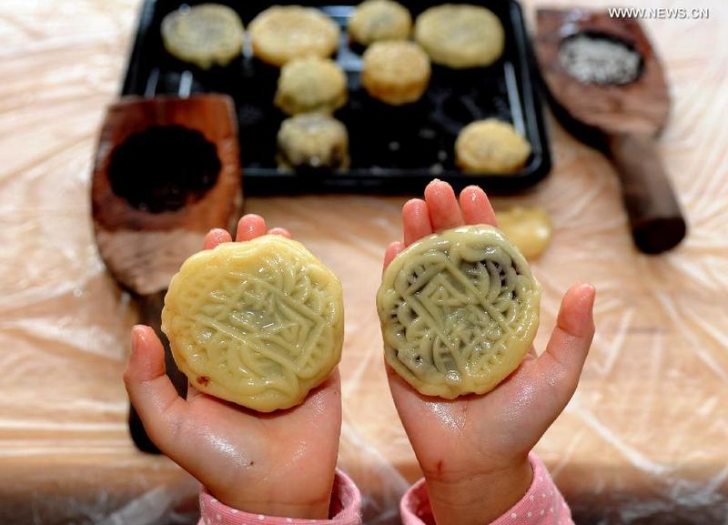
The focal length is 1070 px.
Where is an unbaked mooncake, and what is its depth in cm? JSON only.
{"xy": [255, 322], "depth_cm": 44.6}
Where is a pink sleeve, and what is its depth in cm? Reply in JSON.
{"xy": [336, 511], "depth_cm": 45.3}
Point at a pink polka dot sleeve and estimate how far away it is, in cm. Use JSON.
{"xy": [518, 514], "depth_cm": 44.5}
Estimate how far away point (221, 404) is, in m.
0.442
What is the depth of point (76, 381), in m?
0.562
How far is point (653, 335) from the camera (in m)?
0.590
